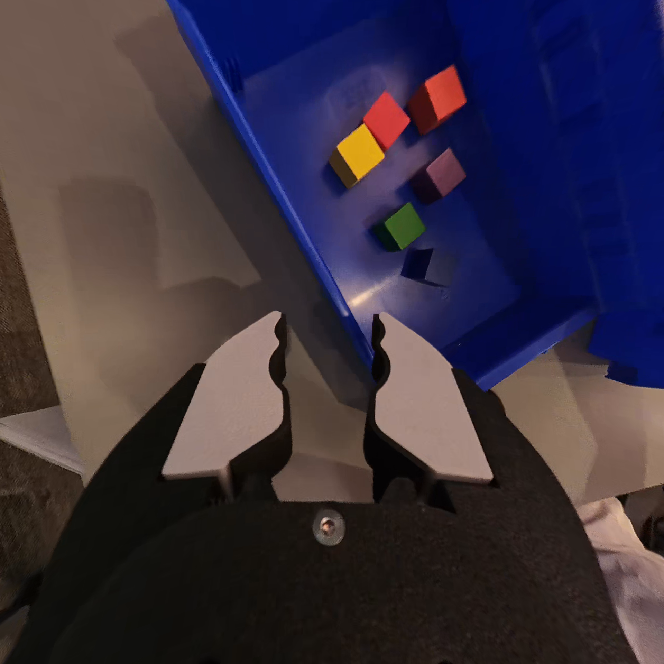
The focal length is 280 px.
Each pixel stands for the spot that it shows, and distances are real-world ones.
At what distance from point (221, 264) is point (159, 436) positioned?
0.16 metres

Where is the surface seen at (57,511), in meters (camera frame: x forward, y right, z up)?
(0.903, -0.889, -0.582)

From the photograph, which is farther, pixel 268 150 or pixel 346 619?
pixel 268 150

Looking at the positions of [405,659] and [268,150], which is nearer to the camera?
[405,659]

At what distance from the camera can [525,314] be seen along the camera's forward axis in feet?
0.84

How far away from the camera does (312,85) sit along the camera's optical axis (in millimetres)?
196

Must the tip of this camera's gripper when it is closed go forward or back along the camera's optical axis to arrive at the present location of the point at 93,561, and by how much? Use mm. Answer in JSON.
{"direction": "back", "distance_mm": 97}

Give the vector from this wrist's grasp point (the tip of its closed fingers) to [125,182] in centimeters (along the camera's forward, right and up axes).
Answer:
(4.0, -13.5, 9.1)

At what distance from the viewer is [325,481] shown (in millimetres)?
265

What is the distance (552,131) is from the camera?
0.634 feet

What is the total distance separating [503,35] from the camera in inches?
7.33

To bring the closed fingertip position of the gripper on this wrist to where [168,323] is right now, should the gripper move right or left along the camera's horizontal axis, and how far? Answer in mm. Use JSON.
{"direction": "left", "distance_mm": 120}

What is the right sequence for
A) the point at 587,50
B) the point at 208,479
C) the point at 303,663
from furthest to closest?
the point at 587,50
the point at 208,479
the point at 303,663

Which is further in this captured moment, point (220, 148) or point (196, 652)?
point (220, 148)

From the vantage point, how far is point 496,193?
244 mm

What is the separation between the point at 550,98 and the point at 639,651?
0.58m

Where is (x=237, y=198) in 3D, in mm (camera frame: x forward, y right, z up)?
(201, -68, 96)

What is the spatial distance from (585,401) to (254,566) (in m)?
0.42

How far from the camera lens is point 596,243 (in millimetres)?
202

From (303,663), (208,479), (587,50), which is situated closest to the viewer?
(303,663)

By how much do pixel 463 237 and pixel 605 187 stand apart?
0.09 meters

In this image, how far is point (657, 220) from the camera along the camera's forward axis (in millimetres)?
168

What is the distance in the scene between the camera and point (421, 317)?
25.2 cm

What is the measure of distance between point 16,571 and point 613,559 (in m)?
1.59

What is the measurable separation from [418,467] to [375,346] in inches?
2.62

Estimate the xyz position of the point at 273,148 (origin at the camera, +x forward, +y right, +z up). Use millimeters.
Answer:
(198, -41, 131)

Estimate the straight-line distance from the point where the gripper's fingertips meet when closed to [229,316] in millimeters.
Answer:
106
